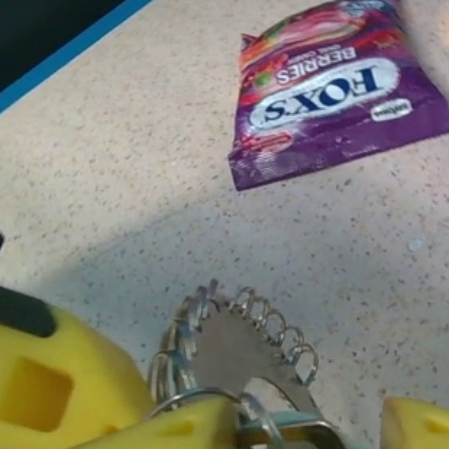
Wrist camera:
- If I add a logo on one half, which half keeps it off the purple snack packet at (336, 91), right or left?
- left
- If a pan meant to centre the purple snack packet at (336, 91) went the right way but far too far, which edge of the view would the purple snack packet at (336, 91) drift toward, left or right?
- left
